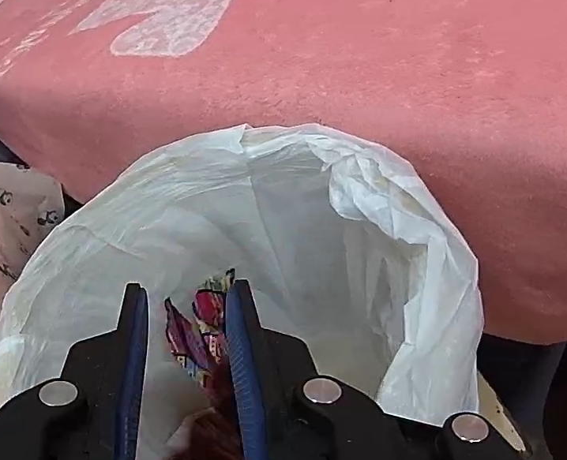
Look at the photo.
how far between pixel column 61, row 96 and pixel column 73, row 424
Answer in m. My estimate is 0.415 metres.
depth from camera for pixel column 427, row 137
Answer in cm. The camera is 24.3 centimetres from pixel column 427, row 137.
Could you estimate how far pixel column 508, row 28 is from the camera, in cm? Close to 26.3 centimetres.
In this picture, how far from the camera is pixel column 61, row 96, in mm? Close to 414 millimetres.
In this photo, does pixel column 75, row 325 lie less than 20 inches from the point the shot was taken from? Yes
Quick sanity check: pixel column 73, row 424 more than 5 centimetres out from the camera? Yes
